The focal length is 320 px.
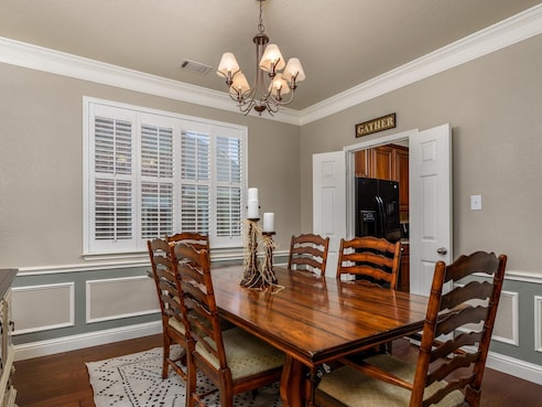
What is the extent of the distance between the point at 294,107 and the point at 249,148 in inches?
34.3

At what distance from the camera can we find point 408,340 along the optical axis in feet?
10.4

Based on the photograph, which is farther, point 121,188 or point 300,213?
point 300,213

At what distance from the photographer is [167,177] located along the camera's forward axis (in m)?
3.46

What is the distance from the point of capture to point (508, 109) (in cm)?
261

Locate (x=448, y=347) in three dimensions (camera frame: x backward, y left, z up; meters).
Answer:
(-1.16, -0.61, -0.50)

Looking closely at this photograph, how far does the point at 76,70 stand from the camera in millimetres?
2963

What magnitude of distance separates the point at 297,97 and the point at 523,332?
124 inches

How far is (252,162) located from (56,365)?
285 cm

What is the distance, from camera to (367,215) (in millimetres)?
4081

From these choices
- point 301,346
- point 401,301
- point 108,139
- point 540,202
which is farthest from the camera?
point 108,139

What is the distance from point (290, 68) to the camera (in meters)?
2.22

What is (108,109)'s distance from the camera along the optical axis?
10.3ft

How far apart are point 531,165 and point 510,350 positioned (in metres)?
1.40

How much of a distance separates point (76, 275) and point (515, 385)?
3.63 m

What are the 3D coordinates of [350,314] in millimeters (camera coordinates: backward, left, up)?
(-1491, -359, -505)

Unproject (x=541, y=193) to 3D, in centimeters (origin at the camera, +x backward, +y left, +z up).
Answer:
(-244, -195, 7)

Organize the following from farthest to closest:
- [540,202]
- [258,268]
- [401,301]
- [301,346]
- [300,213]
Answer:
[300,213] → [540,202] → [258,268] → [401,301] → [301,346]

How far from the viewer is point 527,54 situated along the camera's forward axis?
8.25 ft

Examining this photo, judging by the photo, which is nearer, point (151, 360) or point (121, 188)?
point (151, 360)

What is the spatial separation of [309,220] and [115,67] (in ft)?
9.54

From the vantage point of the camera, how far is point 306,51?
114 inches

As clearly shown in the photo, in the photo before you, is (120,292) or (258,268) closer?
(258,268)
